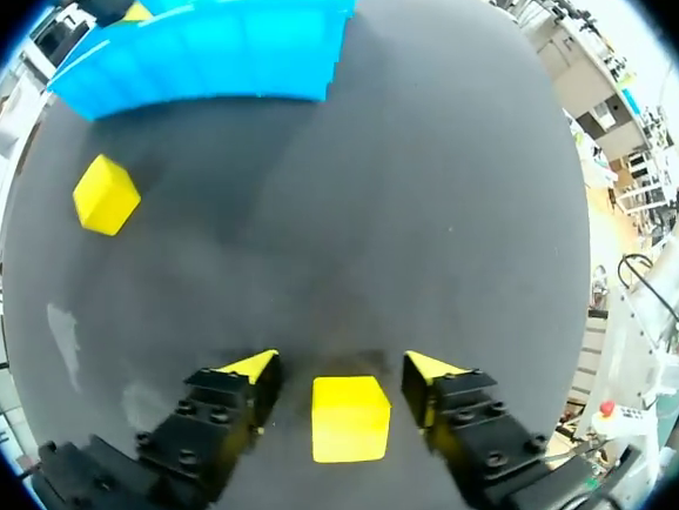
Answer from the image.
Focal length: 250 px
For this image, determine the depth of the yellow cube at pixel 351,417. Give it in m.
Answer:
0.080 m
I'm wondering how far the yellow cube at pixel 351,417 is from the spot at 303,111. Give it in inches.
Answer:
6.1 in
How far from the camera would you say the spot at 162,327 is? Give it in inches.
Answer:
4.1 in
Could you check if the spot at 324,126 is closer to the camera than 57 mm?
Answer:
no
